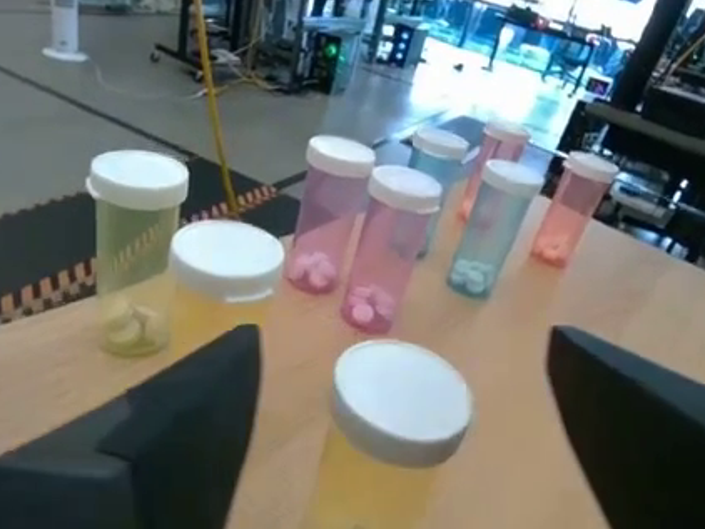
Q: Please state the horizontal and vertical adjustment that aligns the gripper's axis with the yellow bottle at (393, 441).
A: Left 0.3cm, down 0.4cm.
